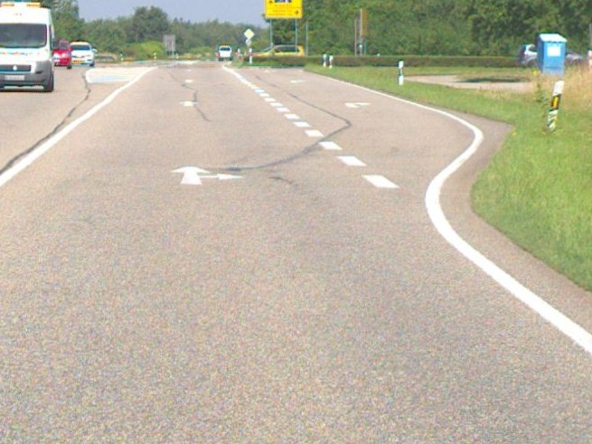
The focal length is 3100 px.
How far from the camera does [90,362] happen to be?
14.7 metres

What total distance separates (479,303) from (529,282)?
1.60 meters

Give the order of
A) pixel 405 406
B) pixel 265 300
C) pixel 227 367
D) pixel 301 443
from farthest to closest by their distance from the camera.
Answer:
pixel 265 300
pixel 227 367
pixel 405 406
pixel 301 443

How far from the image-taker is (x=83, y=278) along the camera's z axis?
64.0 ft

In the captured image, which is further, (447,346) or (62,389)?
(447,346)

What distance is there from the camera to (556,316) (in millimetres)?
17463

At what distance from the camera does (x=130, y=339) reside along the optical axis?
1575 cm

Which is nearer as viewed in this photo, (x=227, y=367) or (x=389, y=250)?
(x=227, y=367)

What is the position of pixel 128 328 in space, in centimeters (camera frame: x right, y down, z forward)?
(-88, 56, 1635)

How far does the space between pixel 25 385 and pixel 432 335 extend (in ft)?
10.5

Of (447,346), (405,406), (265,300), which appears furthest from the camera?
(265,300)

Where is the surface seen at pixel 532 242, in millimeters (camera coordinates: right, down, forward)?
(1827, 156, 24003)

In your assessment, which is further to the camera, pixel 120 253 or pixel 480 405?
pixel 120 253

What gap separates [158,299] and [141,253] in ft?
12.2

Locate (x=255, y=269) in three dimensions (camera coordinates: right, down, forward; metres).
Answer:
(-0.27, 0.31, 20.71)

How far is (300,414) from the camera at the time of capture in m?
12.7

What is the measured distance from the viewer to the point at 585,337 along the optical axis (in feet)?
53.5

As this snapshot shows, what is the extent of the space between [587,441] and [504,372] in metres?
2.43

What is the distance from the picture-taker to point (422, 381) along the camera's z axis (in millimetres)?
13982

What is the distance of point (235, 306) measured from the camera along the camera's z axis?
17.7m

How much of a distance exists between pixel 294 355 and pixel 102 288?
13.0ft

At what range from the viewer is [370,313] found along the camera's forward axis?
1749 cm

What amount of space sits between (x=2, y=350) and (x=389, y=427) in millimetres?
3210
